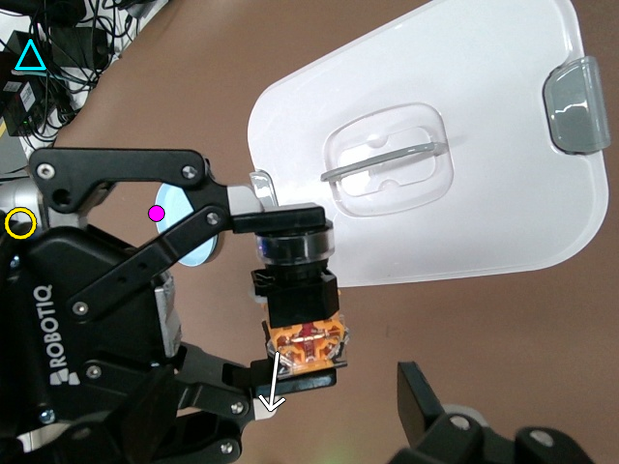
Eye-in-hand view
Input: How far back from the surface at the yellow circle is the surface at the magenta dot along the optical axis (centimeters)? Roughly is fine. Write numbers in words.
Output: Sixty-seven centimetres.
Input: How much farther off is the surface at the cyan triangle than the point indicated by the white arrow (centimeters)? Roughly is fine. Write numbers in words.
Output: Seventy-seven centimetres.
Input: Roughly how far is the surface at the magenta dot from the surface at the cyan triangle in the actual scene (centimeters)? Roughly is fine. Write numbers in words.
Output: Fifty-six centimetres.
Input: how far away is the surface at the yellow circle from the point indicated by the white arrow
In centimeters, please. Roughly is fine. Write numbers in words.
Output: Thirteen centimetres.
